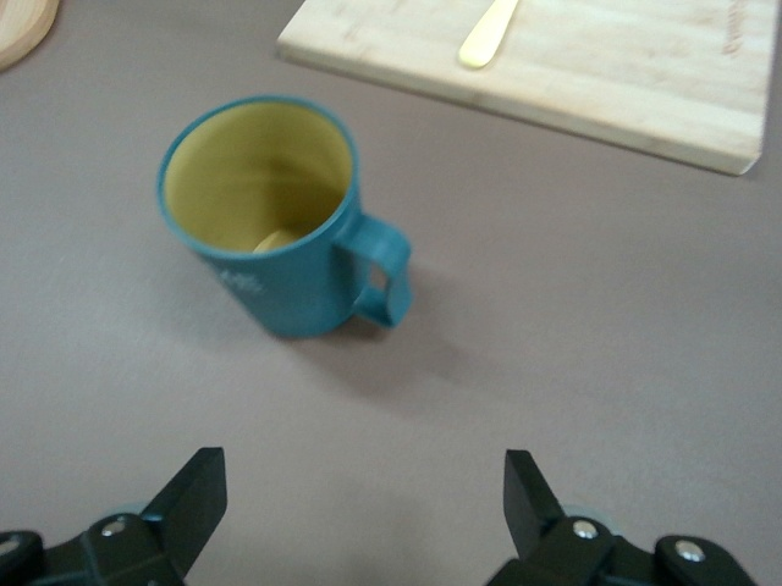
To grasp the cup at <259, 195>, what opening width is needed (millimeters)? About 66 mm.
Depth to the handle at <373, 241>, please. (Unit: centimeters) That's 19.1 cm.
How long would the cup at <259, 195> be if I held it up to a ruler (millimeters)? Around 119 mm long.
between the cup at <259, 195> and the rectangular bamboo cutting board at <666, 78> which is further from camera The rectangular bamboo cutting board is the more distant one.
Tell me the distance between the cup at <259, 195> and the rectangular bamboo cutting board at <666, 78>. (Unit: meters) Roughly 0.275 m.
